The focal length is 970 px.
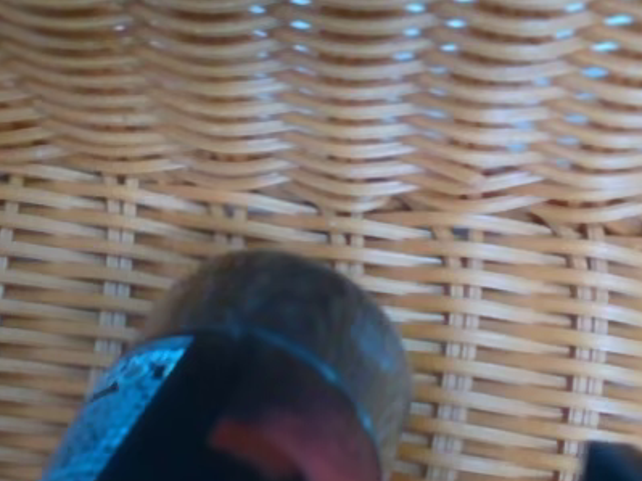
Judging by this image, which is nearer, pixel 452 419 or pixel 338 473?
pixel 338 473

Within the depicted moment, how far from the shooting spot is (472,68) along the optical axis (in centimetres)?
16.2

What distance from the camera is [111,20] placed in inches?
6.21

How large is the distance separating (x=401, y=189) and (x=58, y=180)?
70 mm

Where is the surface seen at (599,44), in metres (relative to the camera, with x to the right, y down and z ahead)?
(0.042, -0.030, 0.155)

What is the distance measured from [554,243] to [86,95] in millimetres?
94

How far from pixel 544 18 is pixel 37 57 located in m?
0.085

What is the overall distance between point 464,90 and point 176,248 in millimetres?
66

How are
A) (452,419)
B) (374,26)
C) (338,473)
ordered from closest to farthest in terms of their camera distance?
(338,473)
(374,26)
(452,419)

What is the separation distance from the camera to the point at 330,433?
129 mm

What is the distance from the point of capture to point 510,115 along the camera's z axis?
17.1 cm

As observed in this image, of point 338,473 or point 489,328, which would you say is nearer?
point 338,473

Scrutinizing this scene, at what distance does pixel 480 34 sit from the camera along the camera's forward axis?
154 mm

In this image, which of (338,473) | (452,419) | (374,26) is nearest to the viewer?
(338,473)

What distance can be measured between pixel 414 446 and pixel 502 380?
0.069ft

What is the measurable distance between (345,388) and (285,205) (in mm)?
65

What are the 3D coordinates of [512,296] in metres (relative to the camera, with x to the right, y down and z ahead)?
(0.037, 0.011, 0.191)

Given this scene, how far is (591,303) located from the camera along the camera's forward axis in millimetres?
190

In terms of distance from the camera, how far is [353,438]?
13.5cm

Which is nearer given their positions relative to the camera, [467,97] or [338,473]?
[338,473]

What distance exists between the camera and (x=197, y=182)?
0.196 metres

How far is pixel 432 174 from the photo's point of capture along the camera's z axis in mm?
188

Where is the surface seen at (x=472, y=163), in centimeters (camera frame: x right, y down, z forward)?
(2.8, -1.4, 18.3)
